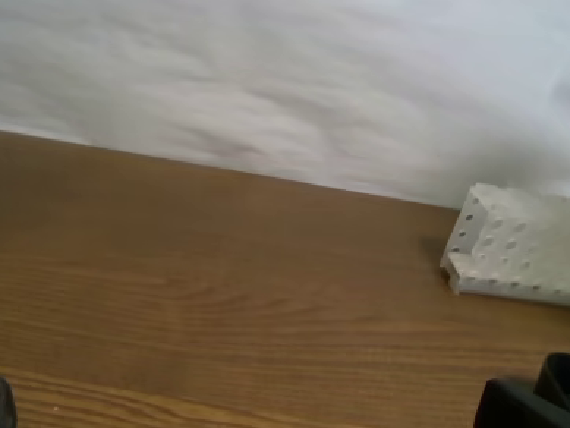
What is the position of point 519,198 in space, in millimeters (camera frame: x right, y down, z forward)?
(222, -14, 474)

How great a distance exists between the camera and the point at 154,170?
597 millimetres

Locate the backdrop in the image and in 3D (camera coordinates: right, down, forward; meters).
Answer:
[221, 69], at (-0.078, -0.176, 0.582)

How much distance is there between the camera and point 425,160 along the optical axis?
63.0 cm

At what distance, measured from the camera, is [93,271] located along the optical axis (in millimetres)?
396

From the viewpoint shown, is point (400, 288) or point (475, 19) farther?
point (475, 19)

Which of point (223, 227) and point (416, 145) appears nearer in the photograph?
point (223, 227)

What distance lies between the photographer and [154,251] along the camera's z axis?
44.1cm

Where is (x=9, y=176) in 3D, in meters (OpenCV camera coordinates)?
(-0.312, -0.043, 0.513)

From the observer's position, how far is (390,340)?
0.394m

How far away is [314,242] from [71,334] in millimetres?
267

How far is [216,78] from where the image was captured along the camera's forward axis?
23.10 inches

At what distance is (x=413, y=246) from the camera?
0.542 metres

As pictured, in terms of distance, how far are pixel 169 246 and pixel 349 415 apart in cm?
22.9

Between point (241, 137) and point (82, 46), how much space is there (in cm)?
22.5

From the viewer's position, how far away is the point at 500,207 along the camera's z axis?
0.453 meters

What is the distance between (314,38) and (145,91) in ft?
0.713

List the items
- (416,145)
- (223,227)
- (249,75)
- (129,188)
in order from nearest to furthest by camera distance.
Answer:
(223,227) < (129,188) < (249,75) < (416,145)
